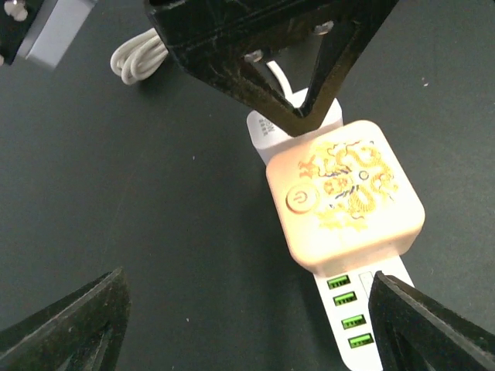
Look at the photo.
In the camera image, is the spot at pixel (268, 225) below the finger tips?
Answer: No.
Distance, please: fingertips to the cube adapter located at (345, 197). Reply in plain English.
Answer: Straight-line range from the fingertips to the cube adapter located at (345, 197): 2.3 in.
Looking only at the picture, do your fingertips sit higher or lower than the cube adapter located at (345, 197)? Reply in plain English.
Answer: The fingertips are lower in the picture.
